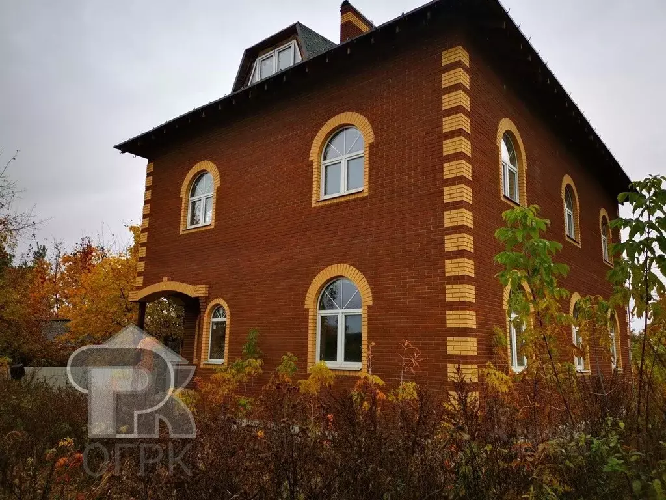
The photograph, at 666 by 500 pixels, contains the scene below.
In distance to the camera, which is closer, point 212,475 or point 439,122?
point 212,475

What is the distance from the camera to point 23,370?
47.9 ft

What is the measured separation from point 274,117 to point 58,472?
28.8 ft

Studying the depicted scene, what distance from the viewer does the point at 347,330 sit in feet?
30.8

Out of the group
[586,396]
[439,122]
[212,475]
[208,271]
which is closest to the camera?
[212,475]

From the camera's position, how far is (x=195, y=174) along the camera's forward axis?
13.1 m

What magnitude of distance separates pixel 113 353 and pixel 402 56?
6929mm

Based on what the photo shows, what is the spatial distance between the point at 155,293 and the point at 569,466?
1153 cm

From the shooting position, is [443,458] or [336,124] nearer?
[443,458]

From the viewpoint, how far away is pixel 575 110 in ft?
40.2

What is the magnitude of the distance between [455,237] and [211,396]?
17.2 feet

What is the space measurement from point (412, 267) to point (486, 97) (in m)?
3.64

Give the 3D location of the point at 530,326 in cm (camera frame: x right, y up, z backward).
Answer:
(184, -71, -493)

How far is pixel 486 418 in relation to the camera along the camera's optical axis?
3.74m

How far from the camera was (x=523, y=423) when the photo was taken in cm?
402

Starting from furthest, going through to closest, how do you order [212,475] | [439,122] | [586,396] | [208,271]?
[208,271] → [439,122] → [586,396] → [212,475]

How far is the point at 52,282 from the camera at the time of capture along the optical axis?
110ft

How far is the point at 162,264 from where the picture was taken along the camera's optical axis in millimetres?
13422

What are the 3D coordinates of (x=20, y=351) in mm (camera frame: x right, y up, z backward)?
(-12163, -3961, -20531)

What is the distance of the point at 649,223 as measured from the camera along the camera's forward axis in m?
4.37

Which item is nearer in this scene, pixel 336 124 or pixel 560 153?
pixel 336 124

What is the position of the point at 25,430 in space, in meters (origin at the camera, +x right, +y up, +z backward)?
(-3.07, -1.80, -5.27)

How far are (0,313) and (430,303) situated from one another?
16744 millimetres
